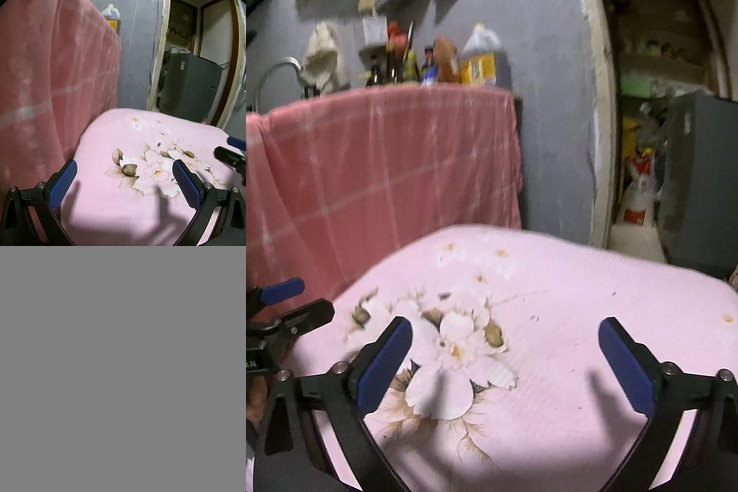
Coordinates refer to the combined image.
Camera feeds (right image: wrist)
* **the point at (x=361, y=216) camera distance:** 28.4 cm
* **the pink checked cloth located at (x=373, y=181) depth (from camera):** 28.4 cm
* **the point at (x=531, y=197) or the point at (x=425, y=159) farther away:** the point at (x=531, y=197)
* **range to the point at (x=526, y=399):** 12.5 cm
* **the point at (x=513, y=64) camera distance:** 51.8 cm
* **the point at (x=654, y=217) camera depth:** 128.0 cm
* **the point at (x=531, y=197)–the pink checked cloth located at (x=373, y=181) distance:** 52.1 cm
